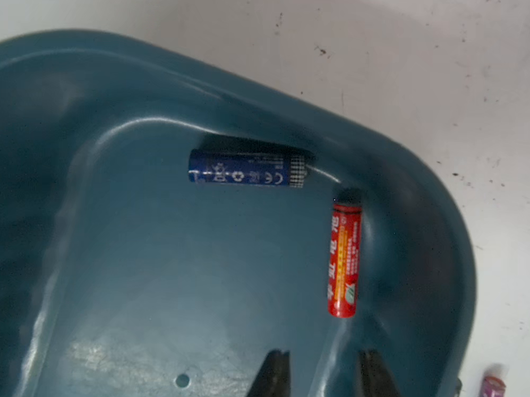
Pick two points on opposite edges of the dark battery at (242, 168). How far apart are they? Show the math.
True span ~ 5.0 cm
Opposite edges: (188, 166), (306, 171)
Apparent span = sqrt((306 - 188)**2 + (171 - 166)**2) = 118 px
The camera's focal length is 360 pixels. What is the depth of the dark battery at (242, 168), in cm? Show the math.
Distance from the camera = focal length * true span / apparent span = 360 * 5.0 / 118 = 15.3 cm
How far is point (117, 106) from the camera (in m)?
0.15
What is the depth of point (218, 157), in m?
0.15
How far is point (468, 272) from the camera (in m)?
0.11
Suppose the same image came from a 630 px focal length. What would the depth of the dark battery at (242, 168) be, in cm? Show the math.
Distance from the camera = focal length * true span / apparent span = 630 * 5.0 / 118 = 26.7 cm
